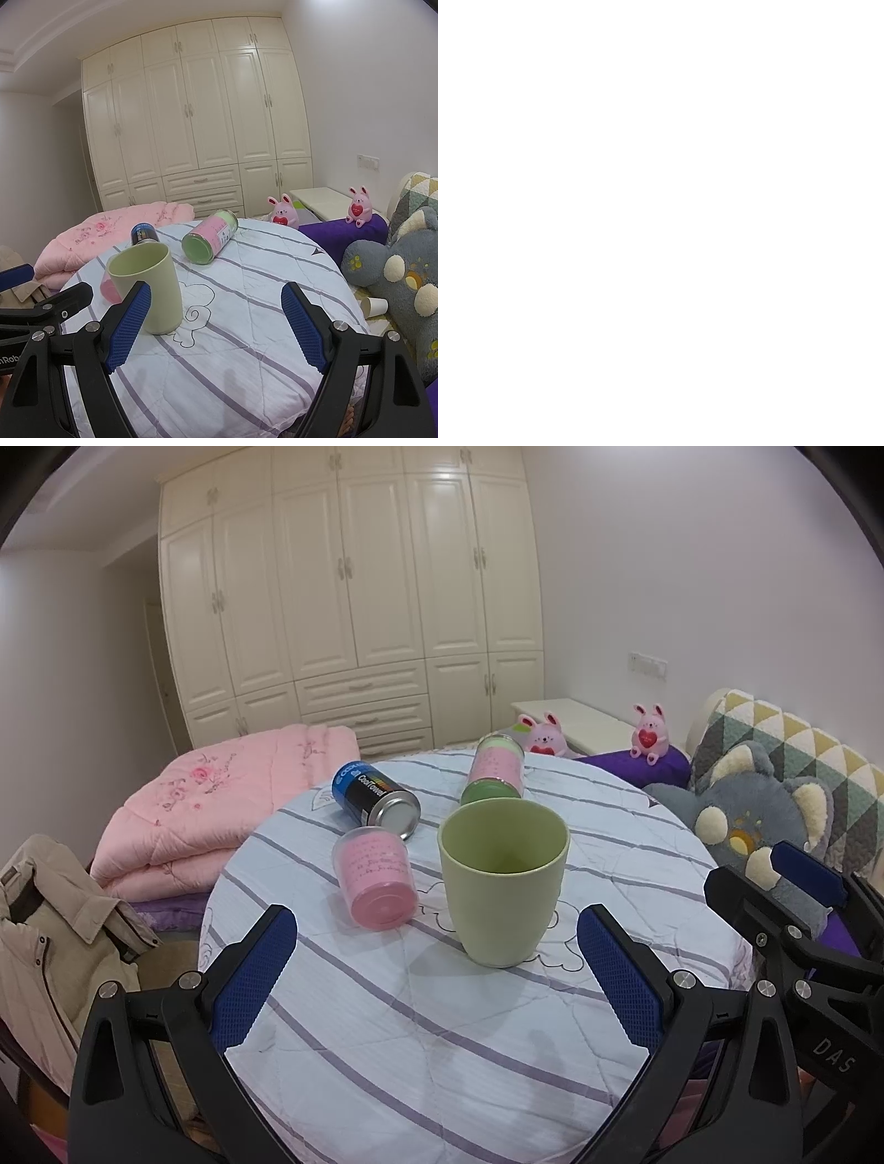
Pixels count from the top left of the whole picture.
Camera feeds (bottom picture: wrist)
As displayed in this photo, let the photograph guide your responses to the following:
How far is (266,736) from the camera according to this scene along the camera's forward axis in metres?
1.38

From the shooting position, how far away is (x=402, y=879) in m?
0.25

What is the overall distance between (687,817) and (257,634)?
2.19 metres

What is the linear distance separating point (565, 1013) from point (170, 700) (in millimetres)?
3952

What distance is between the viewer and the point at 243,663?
5.477 feet

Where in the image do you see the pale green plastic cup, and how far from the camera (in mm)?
(504, 880), 169 mm

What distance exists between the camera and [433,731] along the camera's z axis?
2.15 m

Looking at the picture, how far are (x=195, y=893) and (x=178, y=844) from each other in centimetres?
18.6

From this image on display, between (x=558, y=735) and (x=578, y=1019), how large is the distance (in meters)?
0.67

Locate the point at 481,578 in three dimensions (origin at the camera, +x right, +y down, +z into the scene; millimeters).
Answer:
(278, -1416, 1728)

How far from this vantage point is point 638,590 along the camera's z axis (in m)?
1.04

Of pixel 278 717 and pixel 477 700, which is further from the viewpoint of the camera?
pixel 477 700

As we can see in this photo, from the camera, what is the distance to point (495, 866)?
241 mm

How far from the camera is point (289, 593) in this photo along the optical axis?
154.1 centimetres

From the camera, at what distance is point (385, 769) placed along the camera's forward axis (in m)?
0.54

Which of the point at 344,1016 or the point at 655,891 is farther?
the point at 655,891

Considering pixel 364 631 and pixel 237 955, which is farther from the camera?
pixel 364 631

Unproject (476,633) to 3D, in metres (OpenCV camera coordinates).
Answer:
(0.251, -1.099, 1.899)
